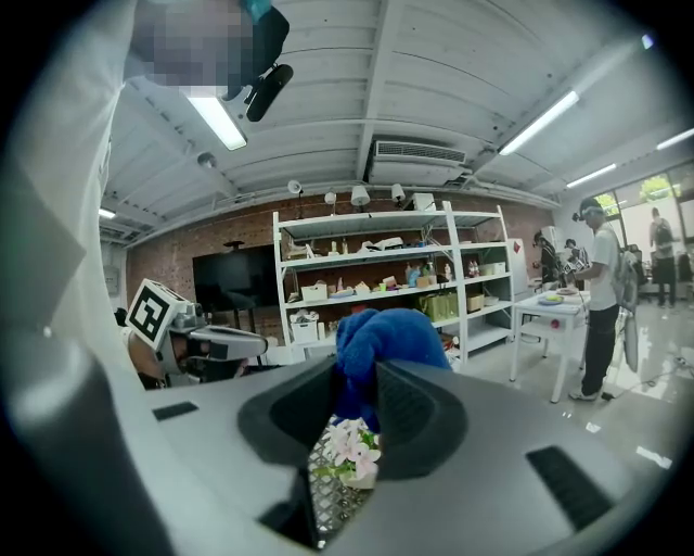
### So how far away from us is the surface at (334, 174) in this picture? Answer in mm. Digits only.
2374

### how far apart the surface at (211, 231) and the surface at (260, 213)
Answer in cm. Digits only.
93.9

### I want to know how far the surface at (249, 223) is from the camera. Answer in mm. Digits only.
2209

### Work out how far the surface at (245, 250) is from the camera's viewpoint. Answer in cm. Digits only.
167.4

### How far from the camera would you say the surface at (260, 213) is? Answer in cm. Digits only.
222.6

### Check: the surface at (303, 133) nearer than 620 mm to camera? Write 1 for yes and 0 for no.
0

